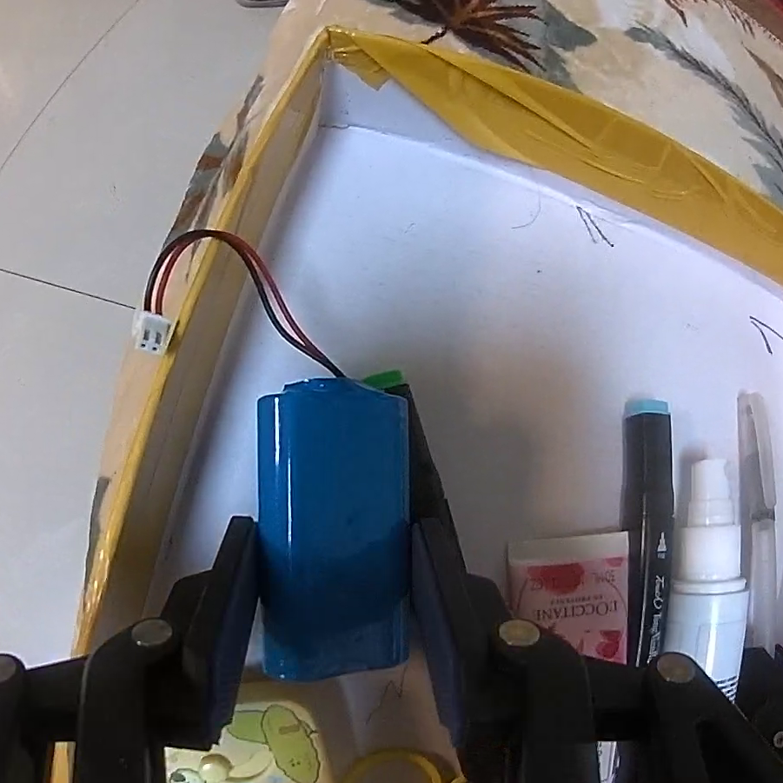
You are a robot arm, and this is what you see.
- If every pixel's x is replaced by the image width minus x, which side of the white plug does the blue battery pack land on, right or left?
- Left.
- Which side edge, right or left, would the white plug leave the frame through if it took the shortest horizontal path out?
- Left.
